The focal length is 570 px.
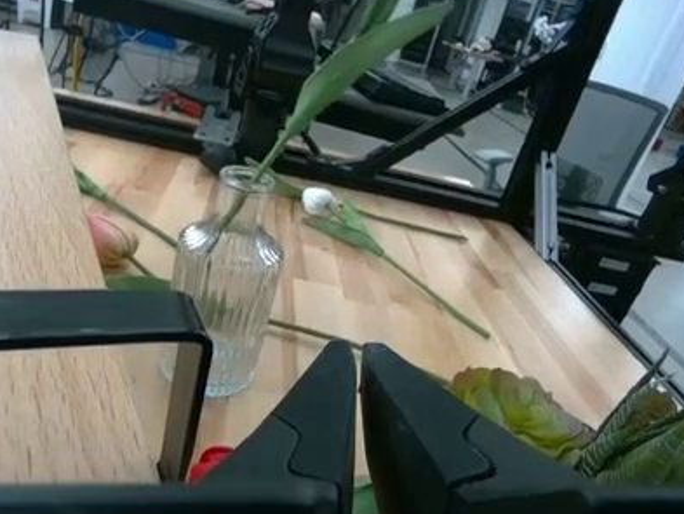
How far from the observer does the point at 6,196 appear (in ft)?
0.498

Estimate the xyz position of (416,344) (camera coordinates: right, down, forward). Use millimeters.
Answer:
(61, 72, 468)

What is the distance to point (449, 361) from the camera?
464 mm

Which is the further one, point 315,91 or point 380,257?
point 380,257

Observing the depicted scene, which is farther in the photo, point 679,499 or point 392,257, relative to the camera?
point 392,257

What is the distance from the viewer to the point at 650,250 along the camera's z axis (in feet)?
2.873

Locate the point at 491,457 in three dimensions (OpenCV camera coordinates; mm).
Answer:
(17, 23, 64)

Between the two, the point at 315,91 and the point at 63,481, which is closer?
the point at 63,481

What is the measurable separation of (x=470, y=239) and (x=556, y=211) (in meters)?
0.189

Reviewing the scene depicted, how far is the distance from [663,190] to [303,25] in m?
0.578

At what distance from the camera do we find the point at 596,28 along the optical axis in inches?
27.73

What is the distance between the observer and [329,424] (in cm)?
7.1

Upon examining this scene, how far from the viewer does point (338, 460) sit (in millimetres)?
62

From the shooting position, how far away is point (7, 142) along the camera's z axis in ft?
0.591

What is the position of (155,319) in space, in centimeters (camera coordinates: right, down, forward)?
(-2.6, 0.9, 7.8)

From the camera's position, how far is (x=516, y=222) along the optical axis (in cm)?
87.0

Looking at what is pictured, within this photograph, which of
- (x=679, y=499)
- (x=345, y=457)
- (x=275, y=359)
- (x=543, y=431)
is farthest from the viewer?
(x=275, y=359)

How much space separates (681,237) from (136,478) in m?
0.940

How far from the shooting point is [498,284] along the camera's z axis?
25.37 inches

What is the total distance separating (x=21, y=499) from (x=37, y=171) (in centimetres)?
16.1

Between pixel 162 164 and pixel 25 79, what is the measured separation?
1.503 feet

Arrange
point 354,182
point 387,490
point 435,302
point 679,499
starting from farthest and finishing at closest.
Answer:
point 354,182
point 435,302
point 387,490
point 679,499

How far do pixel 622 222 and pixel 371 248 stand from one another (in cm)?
51.0
